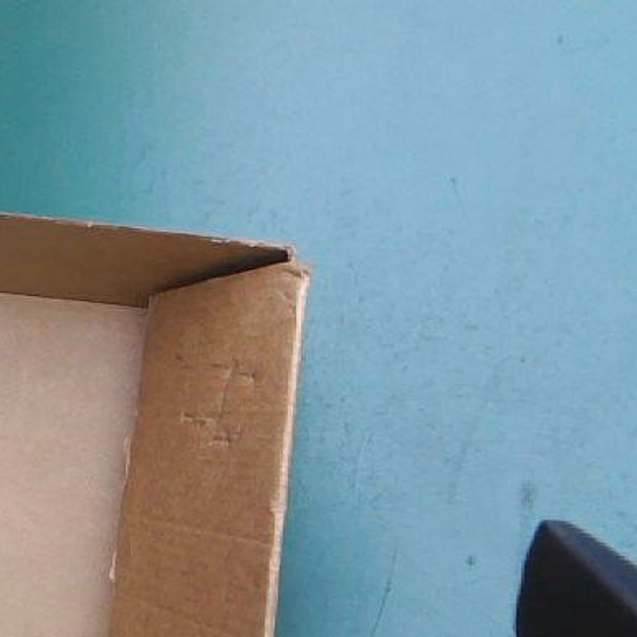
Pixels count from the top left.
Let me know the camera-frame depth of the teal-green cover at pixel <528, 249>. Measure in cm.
Around 37.3 cm.

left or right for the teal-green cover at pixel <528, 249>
My answer: right.

